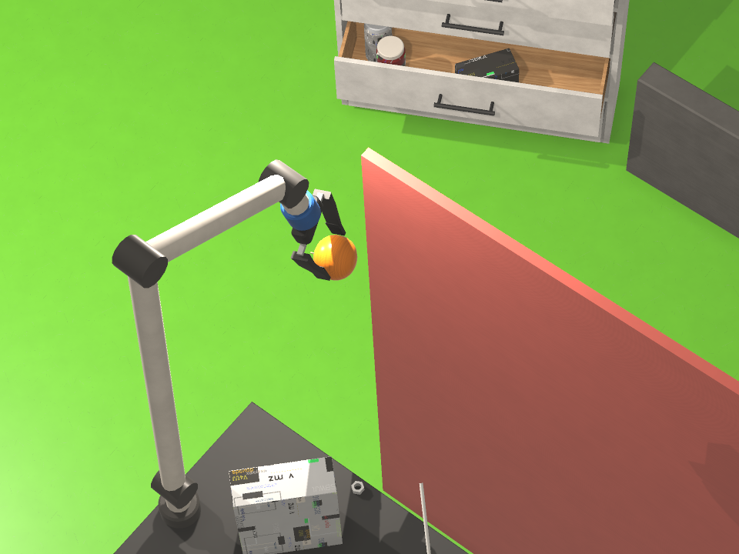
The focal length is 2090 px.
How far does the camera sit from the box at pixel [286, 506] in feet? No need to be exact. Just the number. 11
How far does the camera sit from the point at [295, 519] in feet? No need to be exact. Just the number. 11
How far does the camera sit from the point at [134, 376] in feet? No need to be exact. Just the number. 16
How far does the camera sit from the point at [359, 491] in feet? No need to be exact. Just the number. 12
